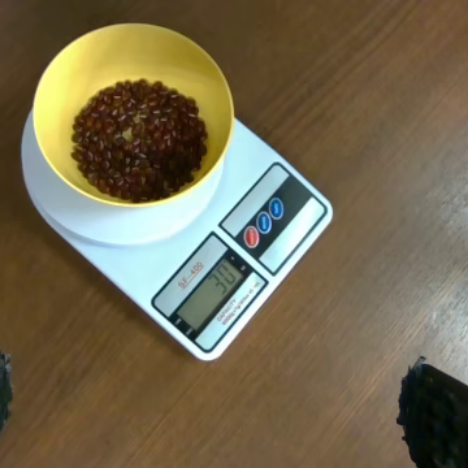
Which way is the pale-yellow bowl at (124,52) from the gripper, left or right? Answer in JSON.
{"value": "left"}

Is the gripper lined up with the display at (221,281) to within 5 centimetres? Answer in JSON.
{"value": false}

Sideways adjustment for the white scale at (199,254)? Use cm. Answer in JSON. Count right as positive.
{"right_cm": -1}

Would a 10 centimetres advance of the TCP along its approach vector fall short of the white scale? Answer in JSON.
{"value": true}

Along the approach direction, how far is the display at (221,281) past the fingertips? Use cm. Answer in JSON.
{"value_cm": 19}

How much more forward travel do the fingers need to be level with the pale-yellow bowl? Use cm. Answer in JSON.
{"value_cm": 24}

